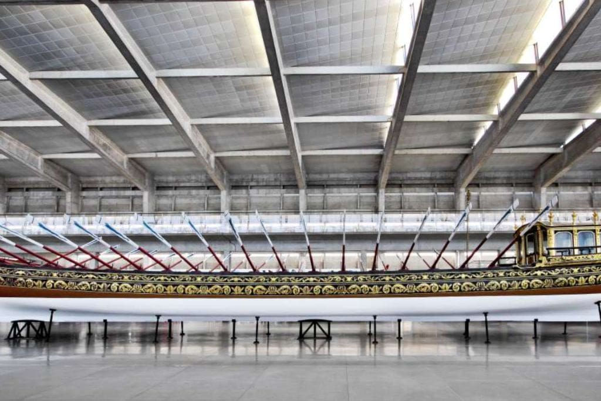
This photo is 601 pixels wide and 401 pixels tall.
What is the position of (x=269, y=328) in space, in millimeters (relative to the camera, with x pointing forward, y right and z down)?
(15148, -1003, 4166)

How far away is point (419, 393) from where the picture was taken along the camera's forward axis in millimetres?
5047

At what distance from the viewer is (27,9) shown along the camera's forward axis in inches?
587

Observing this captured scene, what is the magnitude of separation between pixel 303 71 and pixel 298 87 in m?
2.09

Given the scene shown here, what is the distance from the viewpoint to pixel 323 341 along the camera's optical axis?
10.7 m

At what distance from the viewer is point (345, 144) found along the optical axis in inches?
1034

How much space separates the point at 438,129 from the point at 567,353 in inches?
681

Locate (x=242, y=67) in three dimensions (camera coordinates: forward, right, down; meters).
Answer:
(18.55, -2.30, -5.31)

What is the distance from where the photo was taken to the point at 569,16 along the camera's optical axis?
15.6 m

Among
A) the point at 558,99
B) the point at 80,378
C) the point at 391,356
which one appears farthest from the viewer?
the point at 558,99

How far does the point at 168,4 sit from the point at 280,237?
14.3 meters

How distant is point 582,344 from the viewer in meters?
10.0

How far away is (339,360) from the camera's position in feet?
24.9

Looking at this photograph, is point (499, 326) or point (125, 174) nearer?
point (499, 326)

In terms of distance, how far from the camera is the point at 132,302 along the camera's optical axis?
948 cm

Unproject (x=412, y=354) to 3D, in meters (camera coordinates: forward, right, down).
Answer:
(8.40, 2.02, 2.78)

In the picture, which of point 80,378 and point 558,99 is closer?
point 80,378

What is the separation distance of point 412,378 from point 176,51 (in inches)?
594

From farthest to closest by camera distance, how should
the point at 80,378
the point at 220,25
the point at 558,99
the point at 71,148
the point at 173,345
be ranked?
the point at 71,148
the point at 558,99
the point at 220,25
the point at 173,345
the point at 80,378

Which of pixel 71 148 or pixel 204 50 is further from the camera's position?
pixel 71 148

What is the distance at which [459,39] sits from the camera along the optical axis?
56.1 ft

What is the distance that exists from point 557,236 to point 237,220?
19186 millimetres

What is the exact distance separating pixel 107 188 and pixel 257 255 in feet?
37.3
